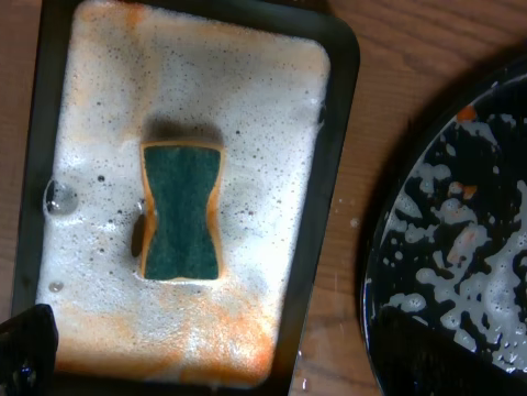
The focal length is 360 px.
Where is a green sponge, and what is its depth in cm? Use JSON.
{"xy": [180, 209], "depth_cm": 22.6}
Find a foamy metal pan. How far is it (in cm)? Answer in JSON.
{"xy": [31, 165], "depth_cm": 23.6}
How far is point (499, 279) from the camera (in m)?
0.288
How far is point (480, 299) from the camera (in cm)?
29.0
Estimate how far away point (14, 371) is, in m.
0.077
